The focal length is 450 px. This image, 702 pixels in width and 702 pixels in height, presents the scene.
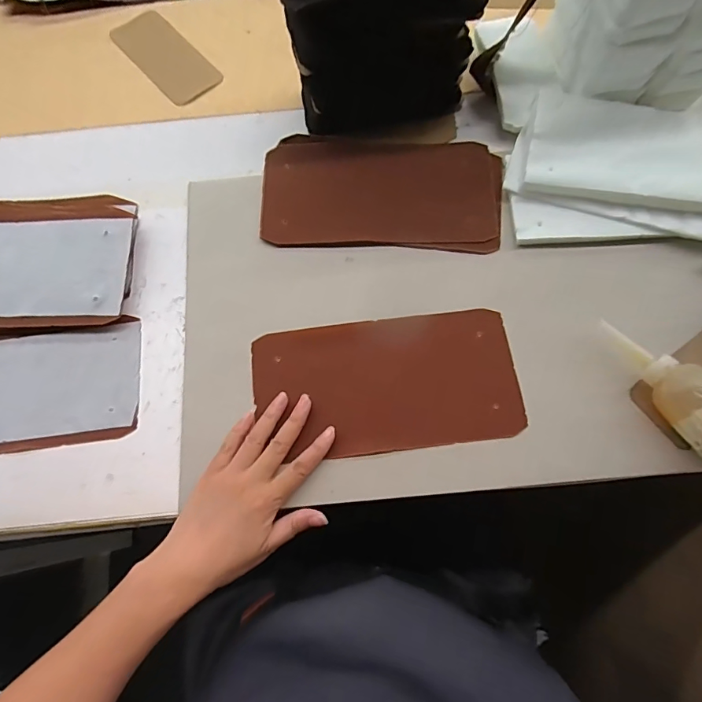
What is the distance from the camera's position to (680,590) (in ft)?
1.708

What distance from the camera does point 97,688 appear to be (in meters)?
0.310

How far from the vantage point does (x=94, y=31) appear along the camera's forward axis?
22.97 inches

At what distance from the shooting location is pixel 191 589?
343 mm

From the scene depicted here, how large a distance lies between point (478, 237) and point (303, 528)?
342 mm

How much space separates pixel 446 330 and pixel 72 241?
1.317ft

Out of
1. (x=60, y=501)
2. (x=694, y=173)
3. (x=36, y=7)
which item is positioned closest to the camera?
(x=60, y=501)

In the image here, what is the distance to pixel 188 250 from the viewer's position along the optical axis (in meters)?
0.488

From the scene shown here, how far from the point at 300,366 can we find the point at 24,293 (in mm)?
295

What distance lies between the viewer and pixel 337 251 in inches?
18.93

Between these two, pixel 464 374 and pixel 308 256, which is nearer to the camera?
pixel 464 374

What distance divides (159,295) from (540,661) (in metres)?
0.455

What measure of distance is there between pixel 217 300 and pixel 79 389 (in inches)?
6.26

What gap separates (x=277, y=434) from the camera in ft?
1.368

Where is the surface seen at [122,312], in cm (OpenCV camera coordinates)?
(-23.5, -3.9, 46.4)

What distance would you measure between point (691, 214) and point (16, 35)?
85.7 centimetres

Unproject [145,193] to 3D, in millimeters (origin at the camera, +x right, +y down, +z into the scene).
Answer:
(-235, -180, 514)

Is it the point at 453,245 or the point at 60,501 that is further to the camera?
the point at 453,245

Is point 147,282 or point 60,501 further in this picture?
point 147,282

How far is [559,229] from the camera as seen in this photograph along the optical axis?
1.539ft

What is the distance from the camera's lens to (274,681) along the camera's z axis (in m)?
0.281

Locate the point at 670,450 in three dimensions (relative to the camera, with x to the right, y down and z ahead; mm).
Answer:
(289, 90, 408)

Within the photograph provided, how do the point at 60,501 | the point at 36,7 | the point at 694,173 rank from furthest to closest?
the point at 36,7 > the point at 694,173 > the point at 60,501
